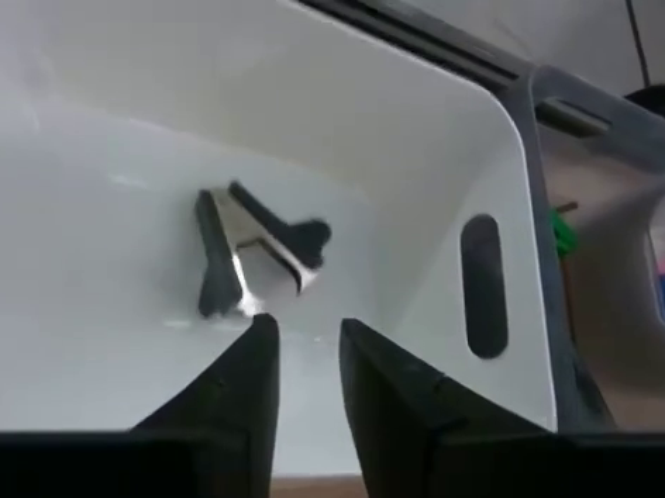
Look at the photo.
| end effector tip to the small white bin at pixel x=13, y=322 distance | 5.0 in. |
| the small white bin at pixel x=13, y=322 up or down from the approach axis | Down. |
